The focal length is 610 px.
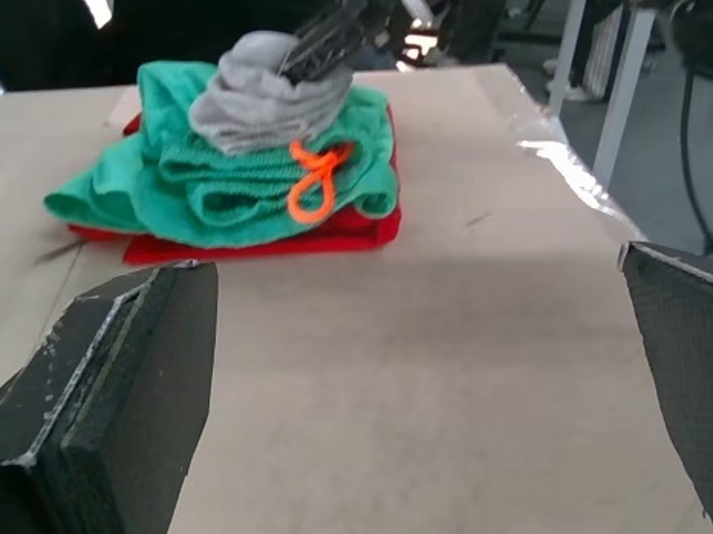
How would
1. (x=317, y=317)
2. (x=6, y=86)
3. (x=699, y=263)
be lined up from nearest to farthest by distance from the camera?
1. (x=699, y=263)
2. (x=317, y=317)
3. (x=6, y=86)

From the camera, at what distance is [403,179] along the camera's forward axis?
46.9cm

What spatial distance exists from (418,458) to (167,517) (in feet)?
0.696

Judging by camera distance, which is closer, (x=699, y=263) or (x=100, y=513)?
(x=100, y=513)

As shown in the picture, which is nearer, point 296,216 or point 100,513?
point 100,513

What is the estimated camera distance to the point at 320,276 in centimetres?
38.1

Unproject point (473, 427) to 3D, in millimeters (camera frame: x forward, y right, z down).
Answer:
(285, 54, 74)

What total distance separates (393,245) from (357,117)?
0.323ft

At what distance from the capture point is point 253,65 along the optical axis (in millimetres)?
384

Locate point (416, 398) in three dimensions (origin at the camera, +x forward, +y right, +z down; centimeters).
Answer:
(30.1, 2.9, 6.4)

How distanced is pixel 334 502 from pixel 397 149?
32.3 centimetres

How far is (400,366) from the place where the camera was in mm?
317

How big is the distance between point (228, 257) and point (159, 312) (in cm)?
33.1

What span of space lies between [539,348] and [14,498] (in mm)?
296

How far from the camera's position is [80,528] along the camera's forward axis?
0.198 ft

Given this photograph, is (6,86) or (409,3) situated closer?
(409,3)

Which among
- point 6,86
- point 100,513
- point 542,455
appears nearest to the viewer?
point 100,513

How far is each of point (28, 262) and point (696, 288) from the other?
0.425 m

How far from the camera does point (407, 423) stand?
28.9cm

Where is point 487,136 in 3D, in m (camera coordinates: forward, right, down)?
(0.519, 0.112, -0.113)

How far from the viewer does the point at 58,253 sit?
1.359 ft

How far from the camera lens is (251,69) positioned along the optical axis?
381 mm

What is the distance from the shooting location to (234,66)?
0.384m
